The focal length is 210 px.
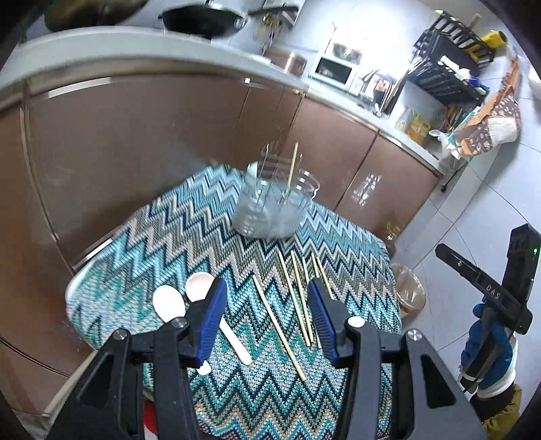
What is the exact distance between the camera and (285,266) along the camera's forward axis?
397 mm

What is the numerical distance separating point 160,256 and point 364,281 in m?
0.425

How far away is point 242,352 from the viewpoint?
0.796 feet

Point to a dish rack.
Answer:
(446, 64)

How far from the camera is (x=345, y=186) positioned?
1139mm

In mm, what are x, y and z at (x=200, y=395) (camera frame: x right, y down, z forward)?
(-82, 206, 183)

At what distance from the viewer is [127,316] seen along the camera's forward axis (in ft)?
0.724

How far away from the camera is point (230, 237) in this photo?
1.331 ft

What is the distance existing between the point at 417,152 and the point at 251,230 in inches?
40.49

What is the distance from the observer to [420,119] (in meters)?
1.070

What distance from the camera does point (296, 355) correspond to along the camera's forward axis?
26.4 cm

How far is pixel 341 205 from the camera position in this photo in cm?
120.9

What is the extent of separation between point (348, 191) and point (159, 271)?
3.631 feet

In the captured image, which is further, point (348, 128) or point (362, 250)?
point (348, 128)

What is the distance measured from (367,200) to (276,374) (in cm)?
111.5

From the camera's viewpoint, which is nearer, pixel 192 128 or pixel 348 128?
pixel 192 128

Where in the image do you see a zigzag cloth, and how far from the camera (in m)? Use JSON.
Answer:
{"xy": [189, 231], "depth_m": 0.380}

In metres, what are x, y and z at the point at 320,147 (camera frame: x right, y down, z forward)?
(0.299, -0.455, 1.086)

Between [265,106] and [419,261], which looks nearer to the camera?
[265,106]
